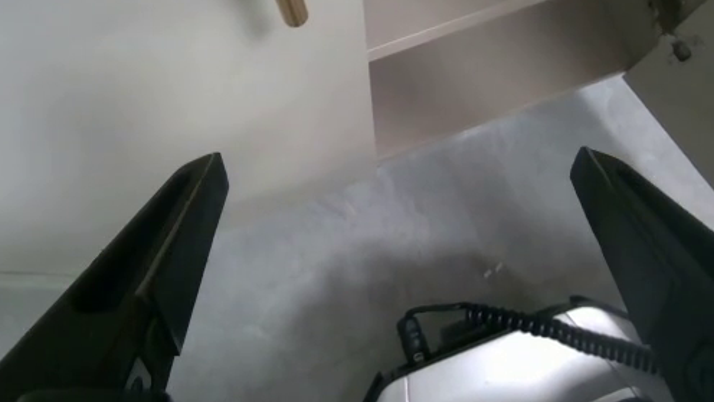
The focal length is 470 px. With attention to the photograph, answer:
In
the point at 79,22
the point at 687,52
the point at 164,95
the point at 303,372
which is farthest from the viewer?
the point at 303,372

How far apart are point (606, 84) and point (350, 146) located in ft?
1.677

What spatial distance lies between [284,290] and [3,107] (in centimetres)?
55.5

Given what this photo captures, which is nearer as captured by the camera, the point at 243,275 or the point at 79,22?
the point at 79,22

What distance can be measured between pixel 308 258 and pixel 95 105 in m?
0.523

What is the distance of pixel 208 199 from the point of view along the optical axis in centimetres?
12.7

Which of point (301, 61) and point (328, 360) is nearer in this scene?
point (301, 61)

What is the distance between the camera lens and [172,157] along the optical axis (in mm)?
339

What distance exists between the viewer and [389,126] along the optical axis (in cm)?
63.0

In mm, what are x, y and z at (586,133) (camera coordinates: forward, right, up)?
(740, 369, 109)

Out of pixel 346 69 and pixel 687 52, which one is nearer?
pixel 346 69

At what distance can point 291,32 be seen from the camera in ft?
0.811

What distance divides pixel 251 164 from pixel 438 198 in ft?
1.300

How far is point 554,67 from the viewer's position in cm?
62.8

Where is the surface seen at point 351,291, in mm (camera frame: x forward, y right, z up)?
(729, -7, -139)

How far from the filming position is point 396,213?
0.745 m

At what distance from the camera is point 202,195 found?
12.3 centimetres

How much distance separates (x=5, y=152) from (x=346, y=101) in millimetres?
219

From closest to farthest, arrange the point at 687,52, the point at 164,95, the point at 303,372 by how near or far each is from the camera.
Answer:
the point at 164,95 → the point at 687,52 → the point at 303,372

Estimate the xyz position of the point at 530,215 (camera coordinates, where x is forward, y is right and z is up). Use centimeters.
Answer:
(73.0, 27.2, -2.2)

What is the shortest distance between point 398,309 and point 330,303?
104 millimetres

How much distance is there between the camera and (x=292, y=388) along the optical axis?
708 mm

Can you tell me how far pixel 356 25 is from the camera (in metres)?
0.269
